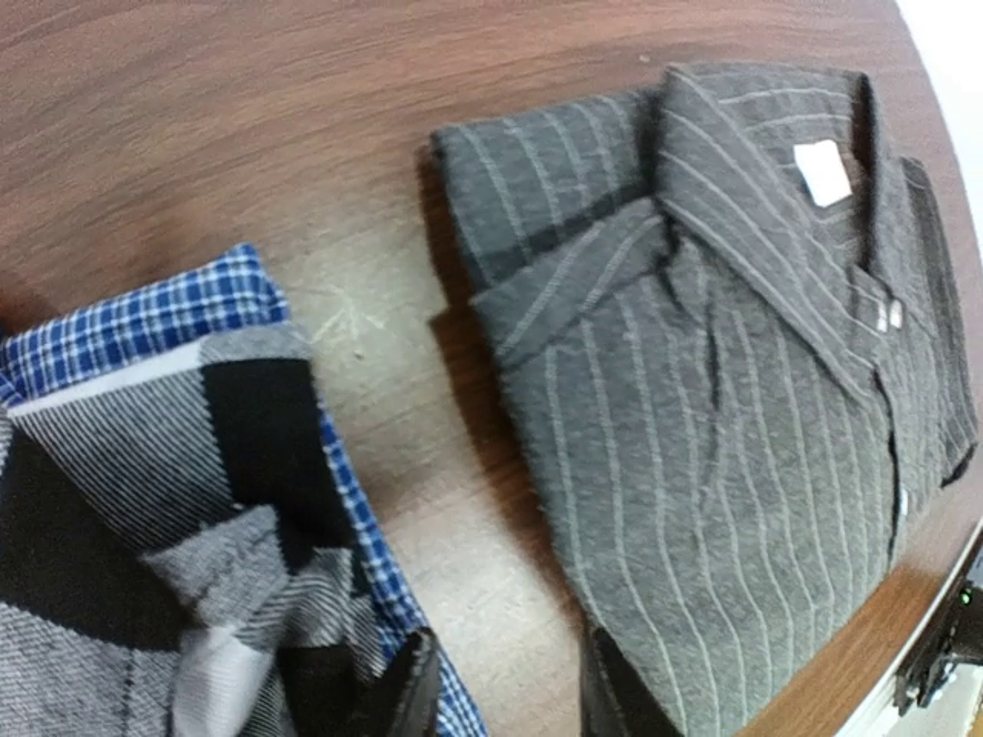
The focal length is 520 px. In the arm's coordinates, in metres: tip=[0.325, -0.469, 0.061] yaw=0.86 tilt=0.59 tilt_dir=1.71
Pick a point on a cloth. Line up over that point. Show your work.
Cloth: pixel (731, 356)
Where the gripper would land: (441, 575)
Error right in the image ≈ 0.071 m
Error up in the image ≈ 0.061 m
Image right, in the arm's axes = (cos(yaw), sin(yaw)) = (cos(0.86), sin(0.86)) = (0.652, 0.758)
Image up, in the arm's axes = (-sin(yaw), cos(yaw)) = (-0.758, 0.652)
Move = error right * image right + error up * image up = 0.071 * (0.652, 0.758) + 0.061 * (-0.758, 0.652) = (0.000, 0.094) m
Target = tip + move = (0.325, -0.469) + (0.000, 0.094) = (0.325, -0.375) m
Distance to move = sqrt(0.000^2 + 0.094^2) = 0.094 m
Lined up to begin with (within 0.02 m)? 0.094 >= 0.02, so no
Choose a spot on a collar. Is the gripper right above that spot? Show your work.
Collar: pixel (731, 118)
Where the gripper would land: (441, 575)
Error right in the image ≈ 0.069 m
Error up in the image ≈ 0.128 m
Image right, in the arm's axes = (cos(yaw), sin(yaw)) = (cos(0.86), sin(0.86)) = (0.652, 0.758)
Image up, in the arm's axes = (-sin(yaw), cos(yaw)) = (-0.758, 0.652)
Move = error right * image right + error up * image up = 0.069 * (0.652, 0.758) + 0.128 * (-0.758, 0.652) = (-0.052, 0.136) m
Target = tip + move = (0.325, -0.469) + (-0.052, 0.136) = (0.273, -0.333) m
Distance to move = sqrt((-0.052)^2 + 0.136^2) = 0.146 m
Lined up (within 0.02 m)? 0.146 >= 0.02, so no
